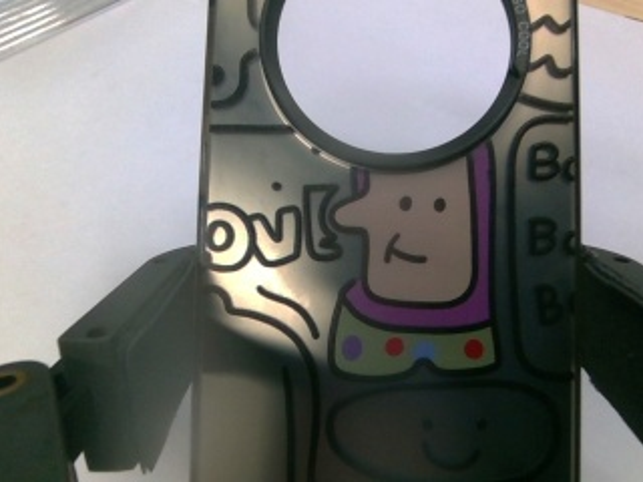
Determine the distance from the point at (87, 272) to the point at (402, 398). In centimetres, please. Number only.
15.7
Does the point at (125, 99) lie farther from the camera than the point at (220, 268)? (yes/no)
Yes.
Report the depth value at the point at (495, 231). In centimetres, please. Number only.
7.4
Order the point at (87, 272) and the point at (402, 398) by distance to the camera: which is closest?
point at (402, 398)
